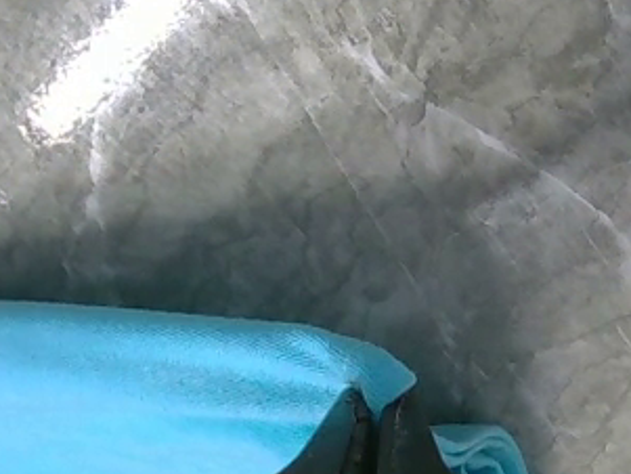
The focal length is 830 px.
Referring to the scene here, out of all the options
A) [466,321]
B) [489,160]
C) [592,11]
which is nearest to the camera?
[592,11]

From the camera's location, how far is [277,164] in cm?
17.6

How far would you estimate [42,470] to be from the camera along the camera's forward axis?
0.744 feet

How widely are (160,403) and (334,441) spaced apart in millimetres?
93

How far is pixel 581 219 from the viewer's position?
16.5cm

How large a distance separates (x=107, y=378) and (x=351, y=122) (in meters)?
0.084

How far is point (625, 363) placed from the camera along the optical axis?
0.181m

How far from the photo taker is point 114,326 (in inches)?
7.64

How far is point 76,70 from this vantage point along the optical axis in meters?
0.176

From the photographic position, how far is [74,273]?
0.207 m

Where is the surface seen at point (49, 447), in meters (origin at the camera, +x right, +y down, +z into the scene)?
(-0.069, 0.055, 0.220)

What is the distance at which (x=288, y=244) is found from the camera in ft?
0.613

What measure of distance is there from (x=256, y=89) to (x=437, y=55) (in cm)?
3.7

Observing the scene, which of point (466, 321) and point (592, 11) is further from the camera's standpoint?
point (466, 321)

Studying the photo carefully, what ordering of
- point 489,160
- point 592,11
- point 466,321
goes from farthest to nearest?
point 466,321, point 489,160, point 592,11

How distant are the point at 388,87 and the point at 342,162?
0.020 meters

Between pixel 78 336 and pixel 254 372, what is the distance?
0.043 m

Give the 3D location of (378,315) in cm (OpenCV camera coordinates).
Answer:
(1.5, 1.8, 19.1)

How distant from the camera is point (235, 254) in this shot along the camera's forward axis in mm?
192

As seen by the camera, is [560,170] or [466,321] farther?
[466,321]

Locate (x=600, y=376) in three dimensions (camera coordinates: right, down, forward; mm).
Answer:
(66, 32, 185)

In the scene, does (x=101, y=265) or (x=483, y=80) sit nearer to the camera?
(x=483, y=80)

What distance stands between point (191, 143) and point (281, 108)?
0.073ft
